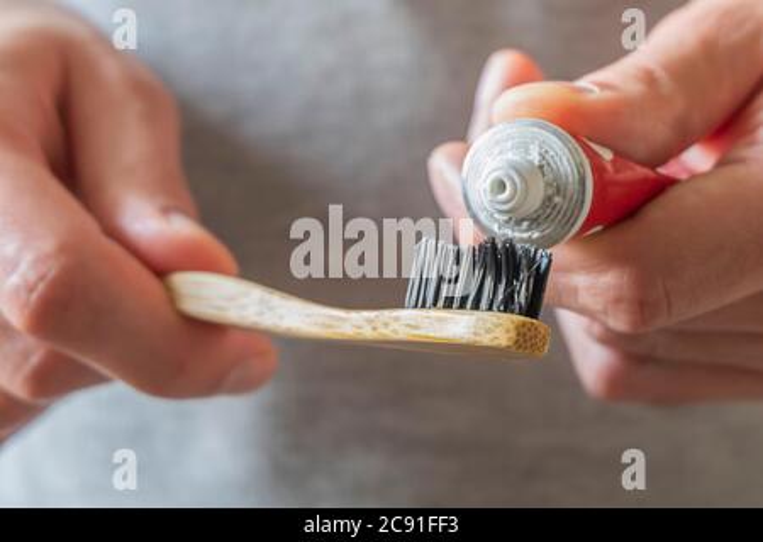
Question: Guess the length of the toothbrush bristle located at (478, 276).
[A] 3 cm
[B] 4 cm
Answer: A

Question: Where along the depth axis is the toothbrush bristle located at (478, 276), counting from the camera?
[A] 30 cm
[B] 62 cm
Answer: A

